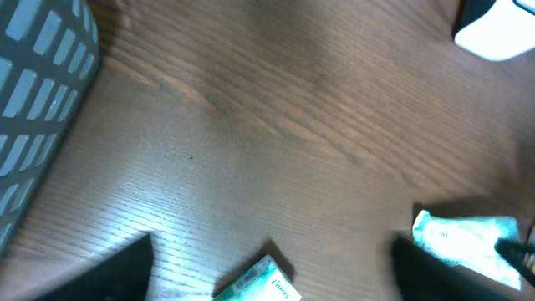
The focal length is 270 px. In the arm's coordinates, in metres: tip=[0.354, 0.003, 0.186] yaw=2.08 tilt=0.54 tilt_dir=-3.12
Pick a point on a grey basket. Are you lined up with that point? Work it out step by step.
Grey basket: at (48, 33)
Spot straight below the gripper: (217, 185)
Gap right in the image ≈ -0.100 m
Gap up in the image ≈ 0.095 m
Image right, in the arm's axes = (cos(yaw), sin(yaw)) = (cos(2.08), sin(2.08)) = (-0.487, 0.873)
Image up, in the arm's axes = (-sin(yaw), cos(yaw)) = (-0.873, -0.487)
Move = gap right × image right + gap up × image up = -0.100 × (-0.487, 0.873) + 0.095 × (-0.873, -0.487) = (-0.034, -0.134) m
Goal = tip + move = (0.354, 0.003) + (-0.034, -0.134) = (0.320, -0.131) m
Distance to move = √((-0.034)² + (-0.134)²) = 0.138 m
Lined up (within 0.02 m)? 0.138 ≥ 0.02, so no
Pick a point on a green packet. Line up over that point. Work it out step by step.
Green packet: at (262, 284)
Spot straight below the gripper: (217, 185)
Gap right in the image ≈ 0.043 m
Gap up in the image ≈ -0.095 m
Image right, in the arm's axes = (cos(yaw), sin(yaw)) = (cos(2.08), sin(2.08)) = (-0.487, 0.873)
Image up, in the arm's axes = (-sin(yaw), cos(yaw)) = (-0.873, -0.487)
Move = gap right × image right + gap up × image up = 0.043 × (-0.487, 0.873) + (-0.095) × (-0.873, -0.487) = (0.062, 0.084) m
Goal = tip + move = (0.354, 0.003) + (0.062, 0.084) = (0.416, 0.087) m
Distance to move = √(0.062² + 0.084²) = 0.104 m
Lined up before the move (within 0.02 m)? 0.104 ≥ 0.02, so no
